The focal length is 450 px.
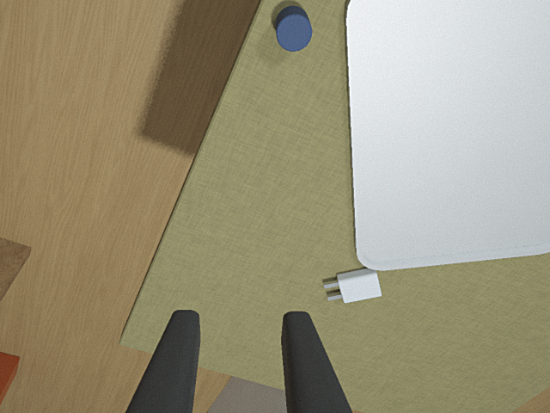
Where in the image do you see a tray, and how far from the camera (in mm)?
[473,125], 432 mm

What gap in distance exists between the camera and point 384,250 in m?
0.52

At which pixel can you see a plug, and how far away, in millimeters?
(355, 286), 536 millimeters

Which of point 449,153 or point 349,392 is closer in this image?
point 449,153

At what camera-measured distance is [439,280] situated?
55.5cm

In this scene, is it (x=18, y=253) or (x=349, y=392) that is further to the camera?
(x=18, y=253)

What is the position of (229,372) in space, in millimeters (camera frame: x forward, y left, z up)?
(661, 68, -247)

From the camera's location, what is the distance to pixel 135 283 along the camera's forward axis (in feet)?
5.09

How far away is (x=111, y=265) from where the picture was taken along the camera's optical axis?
1.50 meters

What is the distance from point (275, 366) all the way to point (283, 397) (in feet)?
2.57

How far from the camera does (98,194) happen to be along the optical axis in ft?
4.35

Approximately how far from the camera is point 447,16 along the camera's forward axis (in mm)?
374

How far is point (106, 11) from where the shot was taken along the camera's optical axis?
102.7cm

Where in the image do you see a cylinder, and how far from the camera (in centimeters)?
(293, 28), 34.8 centimeters

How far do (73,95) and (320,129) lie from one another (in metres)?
0.94

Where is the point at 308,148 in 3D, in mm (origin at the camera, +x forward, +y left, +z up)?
(445, -33, 58)

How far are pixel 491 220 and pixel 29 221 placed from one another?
1350mm

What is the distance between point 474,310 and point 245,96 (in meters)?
0.41

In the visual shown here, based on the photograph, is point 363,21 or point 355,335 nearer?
point 363,21

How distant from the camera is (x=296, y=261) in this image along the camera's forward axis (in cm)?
53.3
